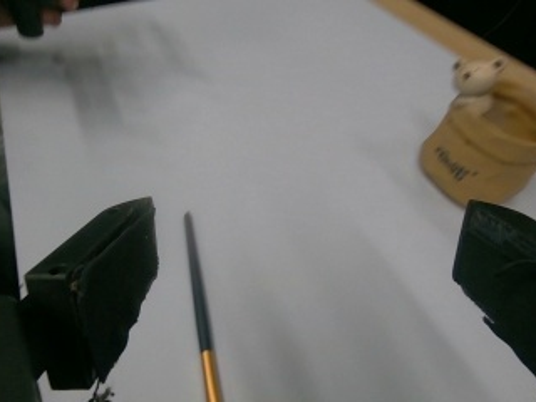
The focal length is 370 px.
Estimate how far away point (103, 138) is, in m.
0.34
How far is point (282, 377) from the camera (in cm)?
21.6
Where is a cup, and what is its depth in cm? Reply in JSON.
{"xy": [493, 146], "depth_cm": 24.7}
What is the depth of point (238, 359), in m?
0.22
